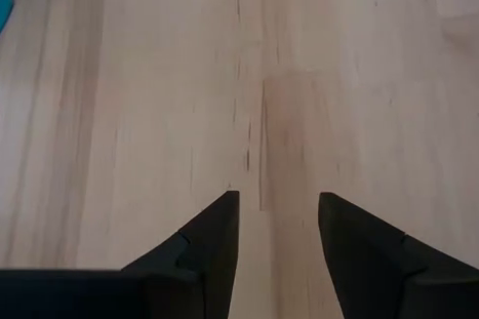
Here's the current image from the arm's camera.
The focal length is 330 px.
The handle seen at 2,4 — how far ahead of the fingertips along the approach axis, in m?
Around 0.178 m
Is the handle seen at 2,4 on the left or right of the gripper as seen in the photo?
Left
